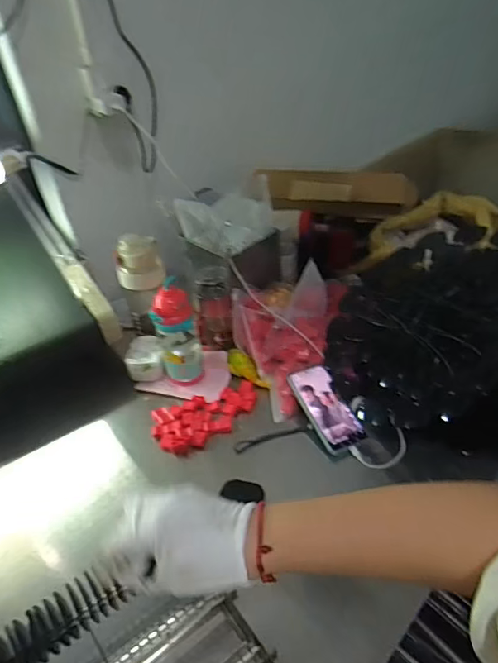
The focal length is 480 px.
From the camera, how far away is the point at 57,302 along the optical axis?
963 millimetres

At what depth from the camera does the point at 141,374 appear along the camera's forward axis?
0.941 meters

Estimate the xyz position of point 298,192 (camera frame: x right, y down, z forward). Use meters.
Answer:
(0.116, -0.329, 1.135)

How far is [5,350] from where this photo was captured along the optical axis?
883mm

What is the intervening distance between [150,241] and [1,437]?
50.2 cm

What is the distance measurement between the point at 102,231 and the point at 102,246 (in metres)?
0.035

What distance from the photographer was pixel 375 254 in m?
1.076

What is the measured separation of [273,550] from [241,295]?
624mm

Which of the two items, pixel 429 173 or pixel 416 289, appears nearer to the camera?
pixel 416 289

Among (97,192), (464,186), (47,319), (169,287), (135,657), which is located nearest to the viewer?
(135,657)

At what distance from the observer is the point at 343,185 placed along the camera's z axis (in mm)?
1101

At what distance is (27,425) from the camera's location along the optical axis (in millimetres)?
991

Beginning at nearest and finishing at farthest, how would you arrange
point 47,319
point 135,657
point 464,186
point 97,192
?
point 135,657
point 47,319
point 97,192
point 464,186

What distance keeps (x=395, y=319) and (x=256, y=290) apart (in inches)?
12.21

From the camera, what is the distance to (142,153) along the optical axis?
1053mm

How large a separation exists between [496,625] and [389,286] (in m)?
0.674

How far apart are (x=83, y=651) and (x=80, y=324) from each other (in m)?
0.544

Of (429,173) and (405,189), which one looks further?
(429,173)

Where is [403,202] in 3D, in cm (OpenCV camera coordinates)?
(35.5, -29.6, 110.7)

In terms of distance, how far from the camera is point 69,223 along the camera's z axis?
1.056m

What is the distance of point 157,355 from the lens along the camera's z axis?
0.945 meters

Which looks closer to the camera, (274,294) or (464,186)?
(274,294)

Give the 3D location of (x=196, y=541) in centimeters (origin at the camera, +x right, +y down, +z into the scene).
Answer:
(-4.0, 15.9, 36.6)
